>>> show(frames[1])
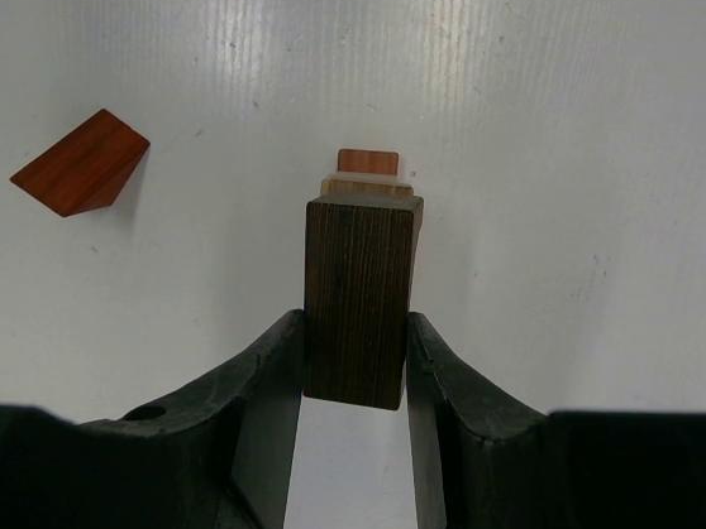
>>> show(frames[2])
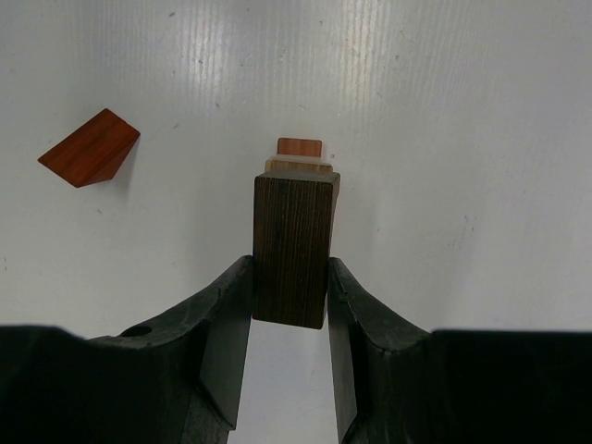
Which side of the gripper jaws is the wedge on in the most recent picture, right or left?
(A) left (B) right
A
